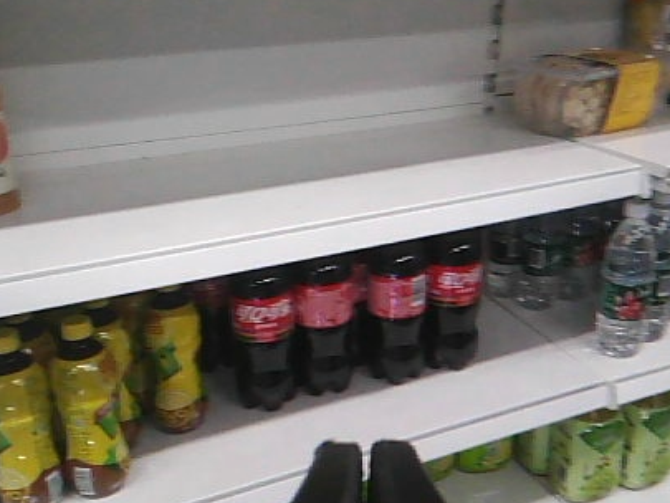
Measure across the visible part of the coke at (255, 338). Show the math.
Physical size ≈ 6.6 cm
Opposite edges: (236, 339), (290, 338)
Apparent size = √((290 − 236)² + (339 − 338)²) = 54 px
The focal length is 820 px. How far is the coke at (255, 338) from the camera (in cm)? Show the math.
Distance = focal length × physical size / apparent size = 820 × 6.6 / 54 = 100.2 cm
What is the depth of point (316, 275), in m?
1.001
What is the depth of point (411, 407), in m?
1.052
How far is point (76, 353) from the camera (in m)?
0.826
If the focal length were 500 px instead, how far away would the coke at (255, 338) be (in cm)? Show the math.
Distance = focal length × physical size / apparent size = 500 × 6.6 / 54 = 61.1 cm
